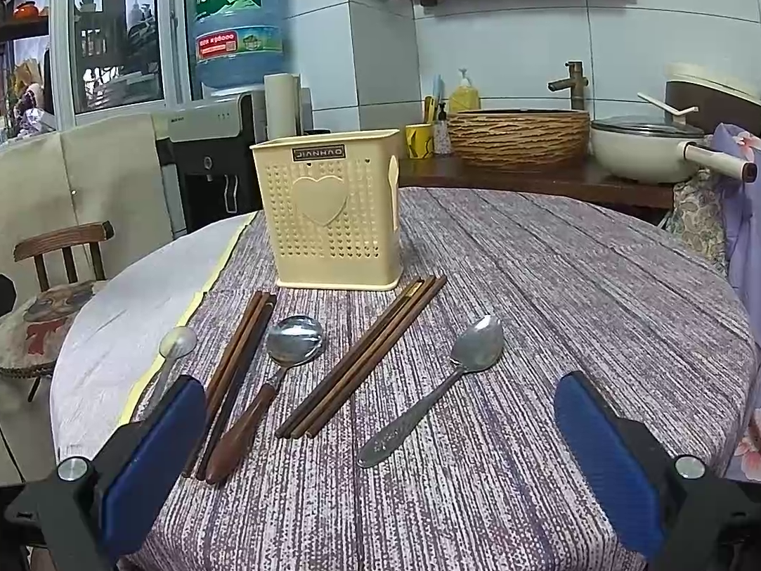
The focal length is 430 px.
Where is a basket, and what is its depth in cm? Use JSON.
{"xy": [329, 189], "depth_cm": 40.4}
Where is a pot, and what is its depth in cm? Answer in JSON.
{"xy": [658, 154], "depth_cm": 72.3}
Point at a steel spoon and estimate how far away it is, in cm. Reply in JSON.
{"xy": [478, 348], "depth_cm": 29.7}
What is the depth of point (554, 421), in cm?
23.1
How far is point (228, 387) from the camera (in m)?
0.29
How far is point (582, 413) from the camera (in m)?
0.09
